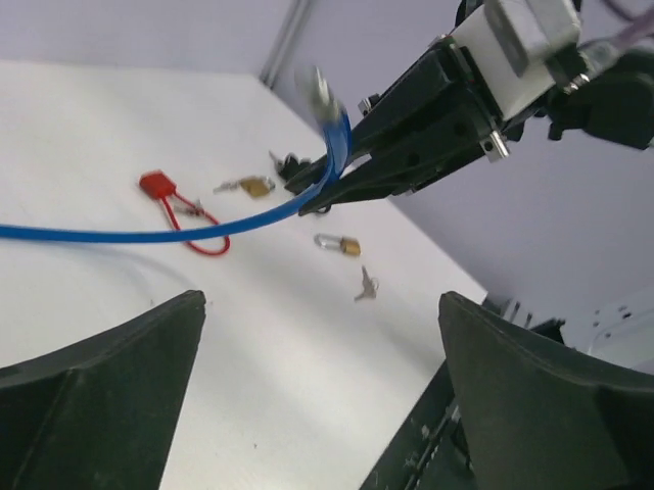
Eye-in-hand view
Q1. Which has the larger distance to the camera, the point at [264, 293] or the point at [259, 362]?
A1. The point at [264, 293].

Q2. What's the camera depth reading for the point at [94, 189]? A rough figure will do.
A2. ~460 millimeters.

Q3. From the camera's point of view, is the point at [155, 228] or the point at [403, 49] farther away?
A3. The point at [403, 49].

